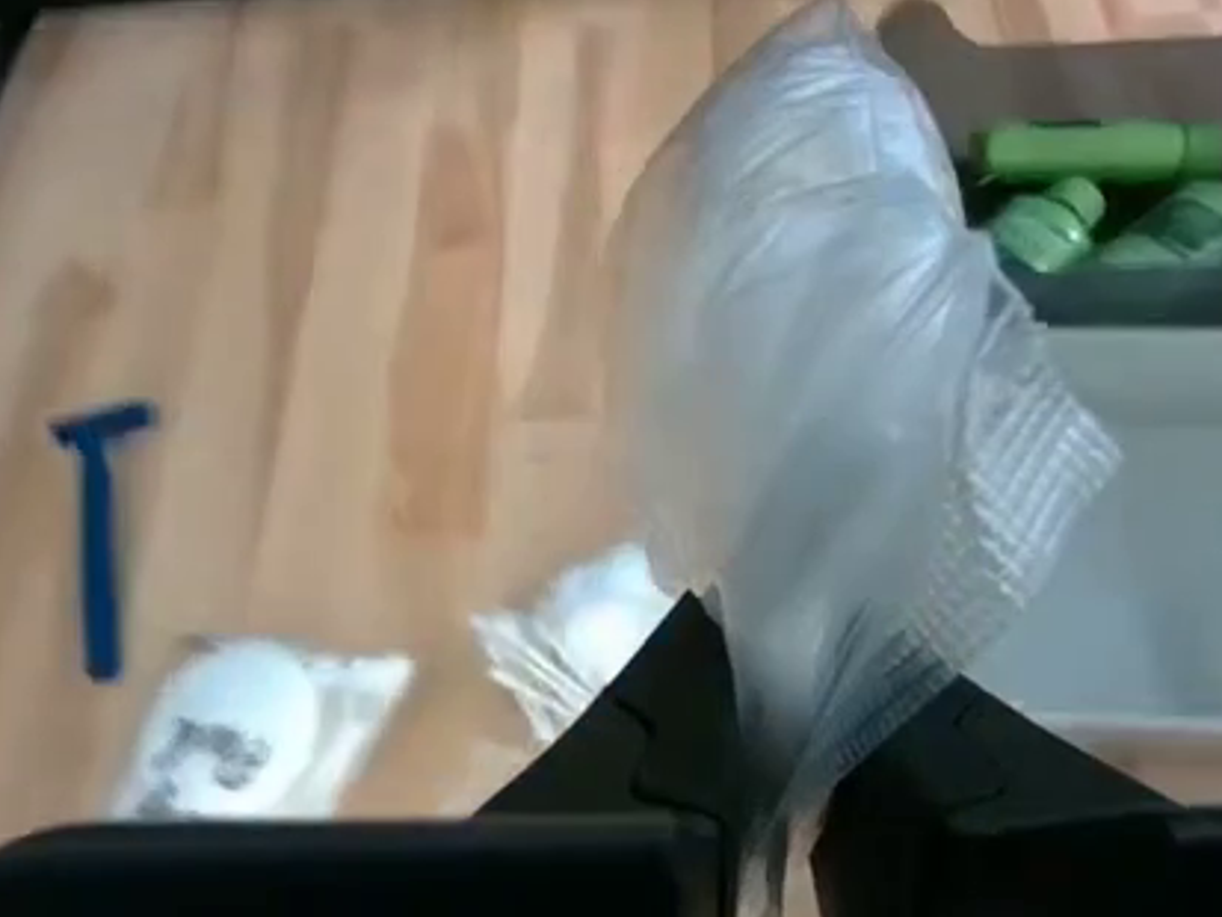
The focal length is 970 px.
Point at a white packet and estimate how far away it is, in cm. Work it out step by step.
Position in the image: (267, 717)
Edges: (140, 727), (383, 727)
Size in pixels = 383 - 140 = 243 px
Real size ≈ 7.6 cm
Depth = focal length * real size / size in pixels = 970 * 7.6 / 243 = 30.3 cm
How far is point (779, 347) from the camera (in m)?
0.086
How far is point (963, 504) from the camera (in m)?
0.079
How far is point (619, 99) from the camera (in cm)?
47.2
